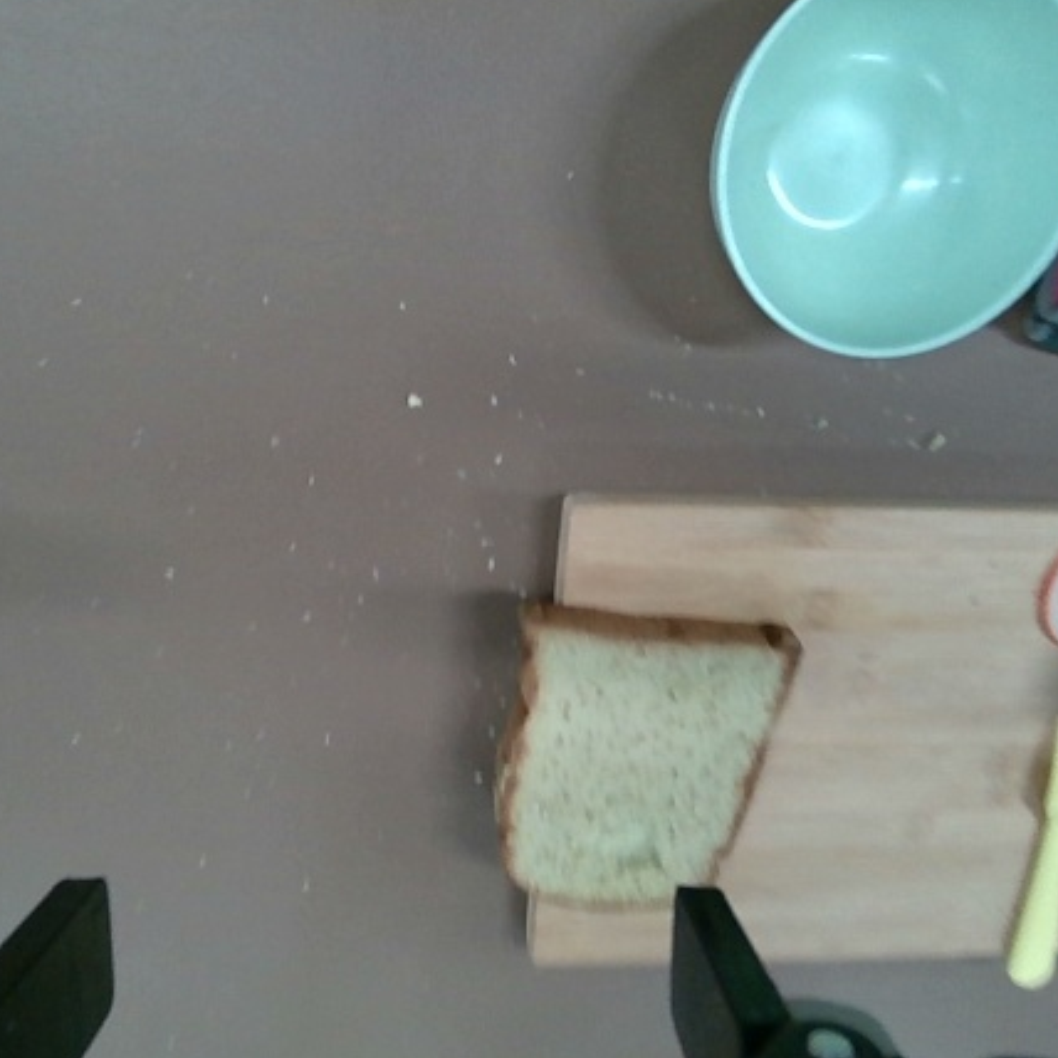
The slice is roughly 0.109 m across.
